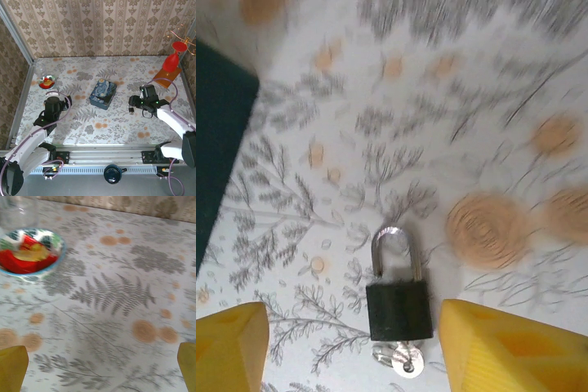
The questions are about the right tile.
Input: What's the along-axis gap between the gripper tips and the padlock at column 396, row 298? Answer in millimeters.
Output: 54 mm
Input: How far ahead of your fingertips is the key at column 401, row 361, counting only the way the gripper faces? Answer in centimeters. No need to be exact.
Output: 5 cm
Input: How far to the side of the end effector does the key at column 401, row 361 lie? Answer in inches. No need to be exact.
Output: Right: 1 in
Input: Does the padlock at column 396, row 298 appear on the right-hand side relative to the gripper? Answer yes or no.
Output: Yes
